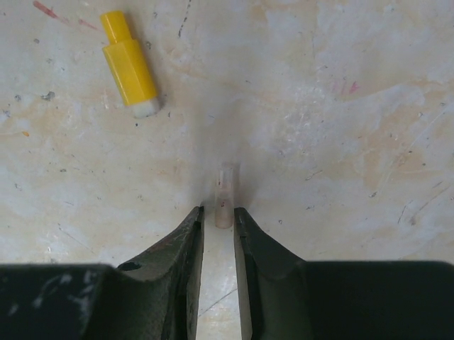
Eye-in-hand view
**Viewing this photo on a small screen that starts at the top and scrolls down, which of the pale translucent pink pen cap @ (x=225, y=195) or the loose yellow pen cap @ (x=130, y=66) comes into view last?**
the pale translucent pink pen cap

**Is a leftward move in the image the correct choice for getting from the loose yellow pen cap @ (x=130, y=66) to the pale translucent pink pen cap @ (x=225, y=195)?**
no

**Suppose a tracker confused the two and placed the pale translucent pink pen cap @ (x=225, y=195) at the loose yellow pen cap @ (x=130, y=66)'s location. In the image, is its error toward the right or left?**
left

